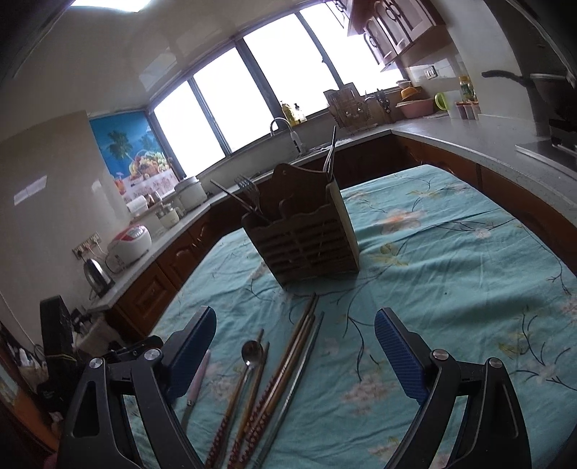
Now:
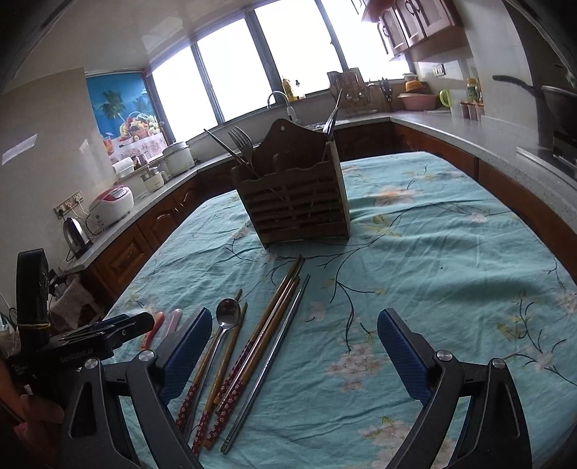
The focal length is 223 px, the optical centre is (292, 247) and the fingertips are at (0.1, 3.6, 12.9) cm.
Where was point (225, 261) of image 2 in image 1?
[246, 302]
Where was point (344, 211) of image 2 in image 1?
[351, 247]
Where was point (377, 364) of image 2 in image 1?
[385, 392]
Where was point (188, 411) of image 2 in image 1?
[221, 439]
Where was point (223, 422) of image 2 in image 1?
[253, 447]
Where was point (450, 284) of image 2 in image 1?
[452, 310]
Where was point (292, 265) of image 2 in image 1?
[307, 303]
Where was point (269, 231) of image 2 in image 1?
[283, 271]
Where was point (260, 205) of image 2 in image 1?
[273, 249]
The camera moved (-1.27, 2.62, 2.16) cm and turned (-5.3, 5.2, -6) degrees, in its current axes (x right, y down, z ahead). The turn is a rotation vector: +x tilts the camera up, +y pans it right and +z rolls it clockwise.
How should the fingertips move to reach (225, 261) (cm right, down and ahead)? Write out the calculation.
In image 1: (246, 302)
Lens distortion: too large to triangulate
Depth ≈ 34.1 cm
Right of the camera ≈ -10.7 cm
Down from the camera ≈ 2.3 cm
From the fingertips = (right, down, depth) - fingertips = (-10.7, 2.3, 34.1) - (0.1, 3.6, 12.9) = (-10.8, -1.3, 21.2) cm
Between the fingers? no
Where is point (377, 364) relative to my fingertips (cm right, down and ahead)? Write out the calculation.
In image 1: (385, 392)
Lens distortion: too large to triangulate
Depth ≈ 14.5 cm
Right of the camera ≈ 6.5 cm
Down from the camera ≈ 9.1 cm
From the fingertips = (right, down, depth) - fingertips = (6.5, 9.1, 14.5) - (0.1, 3.6, 12.9) = (6.4, 5.5, 1.6) cm
Between the fingers? no
